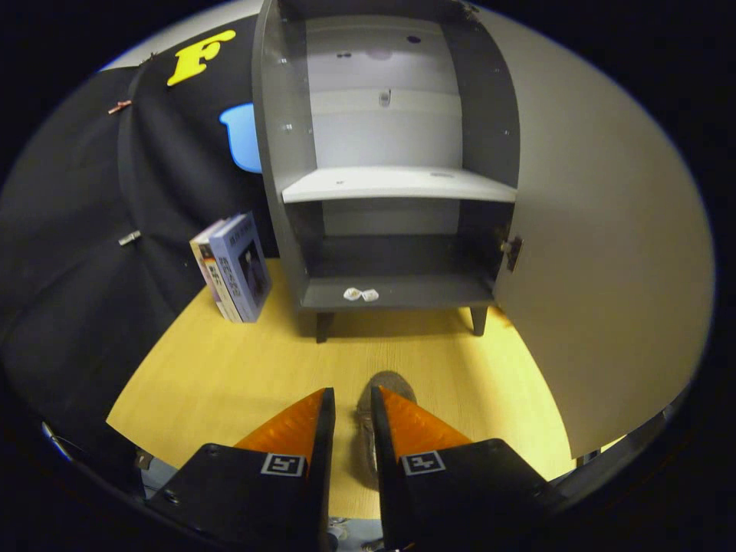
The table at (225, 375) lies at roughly 387 millimeters from the camera.
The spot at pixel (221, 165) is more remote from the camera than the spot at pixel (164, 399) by 249 millimeters.
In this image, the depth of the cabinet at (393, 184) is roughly 306 millimeters.
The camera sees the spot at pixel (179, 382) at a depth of 348 millimeters.
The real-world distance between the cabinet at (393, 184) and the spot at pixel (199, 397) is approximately 516 millimeters.
